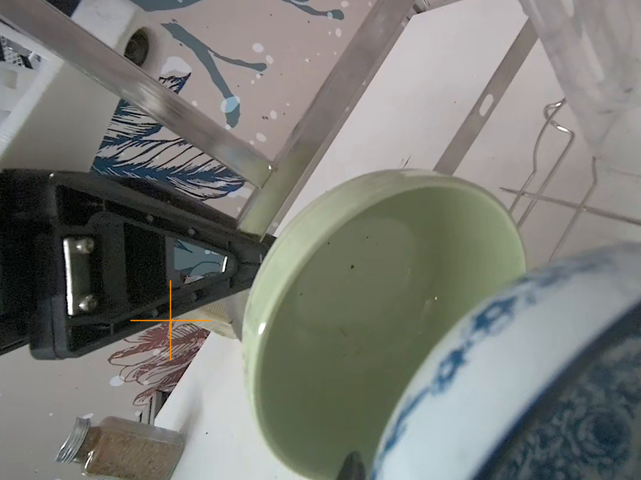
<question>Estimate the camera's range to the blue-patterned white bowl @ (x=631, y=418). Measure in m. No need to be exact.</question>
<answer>0.10</answer>
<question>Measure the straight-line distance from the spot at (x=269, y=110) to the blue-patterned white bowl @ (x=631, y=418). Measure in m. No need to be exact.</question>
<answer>0.62</answer>
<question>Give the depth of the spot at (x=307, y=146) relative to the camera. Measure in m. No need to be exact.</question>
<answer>0.19</answer>
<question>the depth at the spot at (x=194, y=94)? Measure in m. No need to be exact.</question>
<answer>0.62</answer>
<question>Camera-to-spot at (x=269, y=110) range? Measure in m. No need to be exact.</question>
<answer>0.65</answer>
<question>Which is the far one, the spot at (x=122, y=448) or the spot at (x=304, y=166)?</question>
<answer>spot at (x=122, y=448)</answer>
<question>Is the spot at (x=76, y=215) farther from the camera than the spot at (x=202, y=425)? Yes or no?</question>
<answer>no</answer>
